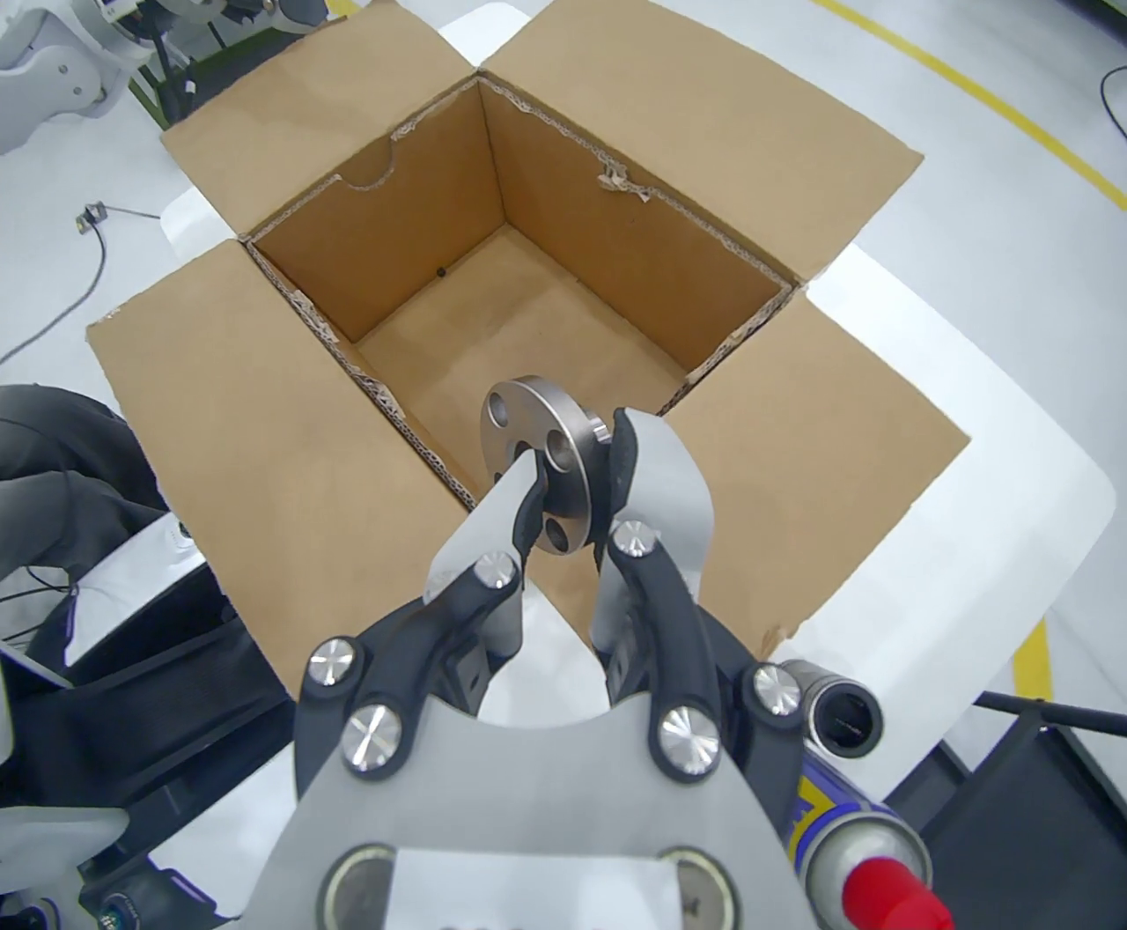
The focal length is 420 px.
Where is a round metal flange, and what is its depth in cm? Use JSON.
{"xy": [530, 411], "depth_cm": 13.2}
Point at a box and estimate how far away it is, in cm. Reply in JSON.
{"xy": [612, 211], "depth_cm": 31.9}
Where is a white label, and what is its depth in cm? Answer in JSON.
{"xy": [436, 889], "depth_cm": 4.3}
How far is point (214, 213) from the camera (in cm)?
50.0
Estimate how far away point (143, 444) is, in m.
0.231
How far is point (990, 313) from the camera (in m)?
1.097
